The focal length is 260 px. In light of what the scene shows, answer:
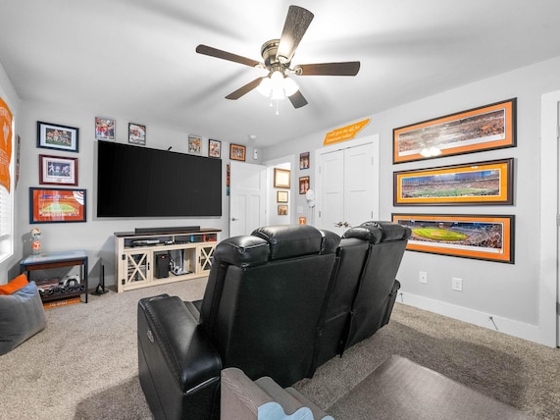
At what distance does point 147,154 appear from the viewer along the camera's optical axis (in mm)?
3842

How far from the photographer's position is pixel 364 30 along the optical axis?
6.44ft

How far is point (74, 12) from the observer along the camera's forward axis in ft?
5.73

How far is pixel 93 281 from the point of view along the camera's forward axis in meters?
3.61

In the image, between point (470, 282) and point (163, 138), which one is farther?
point (163, 138)

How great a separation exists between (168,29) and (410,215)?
3074mm

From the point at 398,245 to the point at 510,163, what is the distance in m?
1.59

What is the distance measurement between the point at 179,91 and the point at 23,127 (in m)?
2.06

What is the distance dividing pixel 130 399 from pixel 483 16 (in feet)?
10.9

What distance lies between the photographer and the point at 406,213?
3.27 meters

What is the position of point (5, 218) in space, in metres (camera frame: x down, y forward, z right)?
(0.09, 2.68, -2.90)

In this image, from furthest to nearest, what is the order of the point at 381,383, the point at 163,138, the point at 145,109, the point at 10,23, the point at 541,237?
the point at 163,138 → the point at 145,109 → the point at 541,237 → the point at 10,23 → the point at 381,383

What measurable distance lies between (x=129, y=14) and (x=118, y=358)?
2437mm

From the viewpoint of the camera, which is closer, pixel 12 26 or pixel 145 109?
pixel 12 26

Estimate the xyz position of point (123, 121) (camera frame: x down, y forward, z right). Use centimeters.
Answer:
(-131, 380, -232)

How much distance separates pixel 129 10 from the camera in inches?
68.4

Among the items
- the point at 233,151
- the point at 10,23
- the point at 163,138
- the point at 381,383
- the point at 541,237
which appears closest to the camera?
the point at 381,383

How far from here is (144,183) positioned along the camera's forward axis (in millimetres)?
3846

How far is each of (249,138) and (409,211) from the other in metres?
2.93

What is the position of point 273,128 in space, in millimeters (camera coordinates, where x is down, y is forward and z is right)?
(-1305, 4182, -116)

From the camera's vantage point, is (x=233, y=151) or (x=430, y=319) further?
(x=233, y=151)

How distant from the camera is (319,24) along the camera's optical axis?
1.89 metres

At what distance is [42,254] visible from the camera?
310cm
